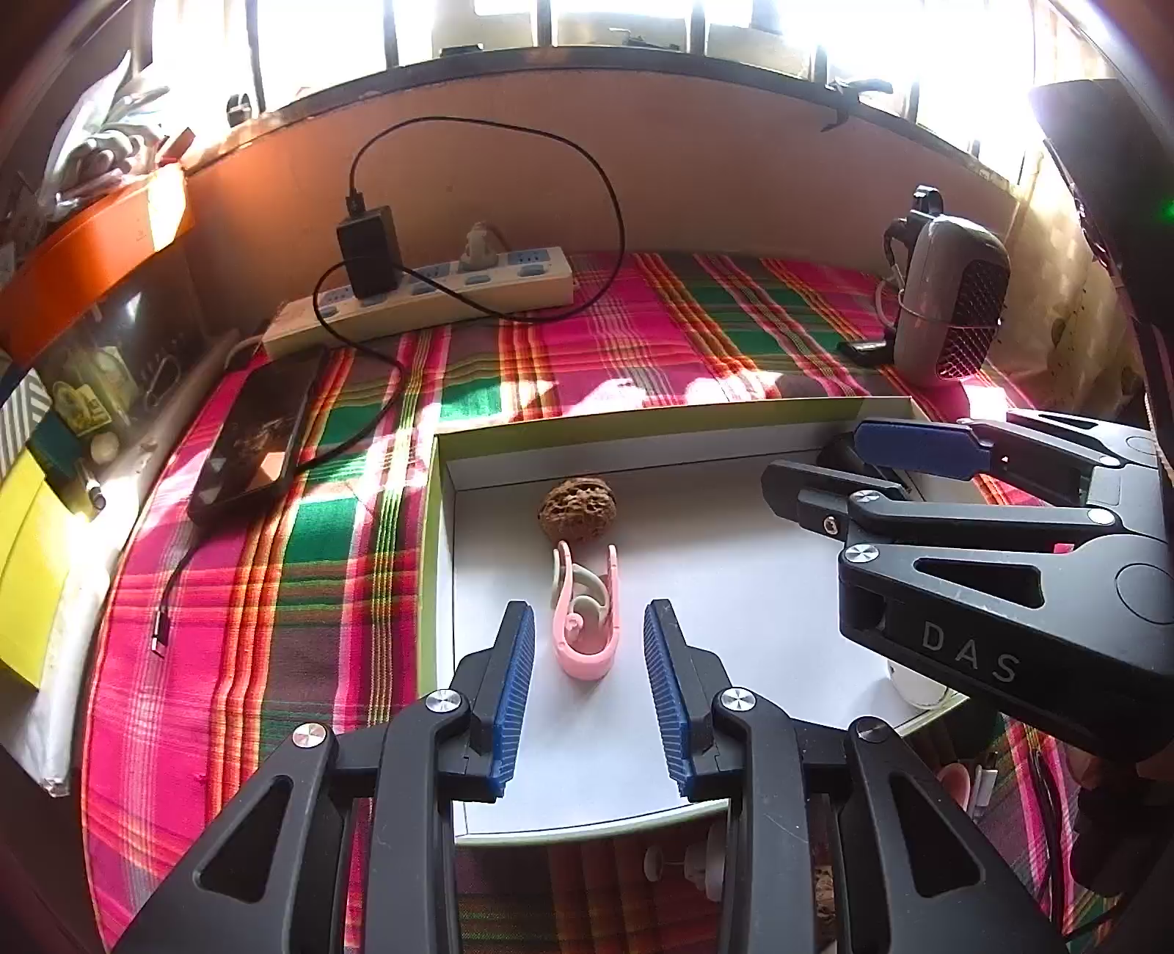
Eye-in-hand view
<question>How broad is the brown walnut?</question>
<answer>29 mm</answer>
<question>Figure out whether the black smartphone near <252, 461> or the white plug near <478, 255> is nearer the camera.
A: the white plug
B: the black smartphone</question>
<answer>B</answer>
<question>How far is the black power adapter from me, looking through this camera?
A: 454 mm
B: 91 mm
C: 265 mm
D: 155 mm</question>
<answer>C</answer>
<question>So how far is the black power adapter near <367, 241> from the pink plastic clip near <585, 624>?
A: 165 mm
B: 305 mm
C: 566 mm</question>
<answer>B</answer>
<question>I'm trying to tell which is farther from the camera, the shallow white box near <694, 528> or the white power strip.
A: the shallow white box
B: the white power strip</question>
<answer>B</answer>
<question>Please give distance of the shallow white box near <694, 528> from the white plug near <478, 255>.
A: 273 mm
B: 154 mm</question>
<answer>A</answer>
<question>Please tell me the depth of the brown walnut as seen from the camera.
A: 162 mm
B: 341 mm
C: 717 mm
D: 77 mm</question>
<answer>A</answer>
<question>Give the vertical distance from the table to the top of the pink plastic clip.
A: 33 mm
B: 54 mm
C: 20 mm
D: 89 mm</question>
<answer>C</answer>
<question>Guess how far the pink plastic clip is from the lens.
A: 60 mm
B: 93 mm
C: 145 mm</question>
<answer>C</answer>
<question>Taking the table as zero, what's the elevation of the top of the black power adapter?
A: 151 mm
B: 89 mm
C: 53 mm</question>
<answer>B</answer>
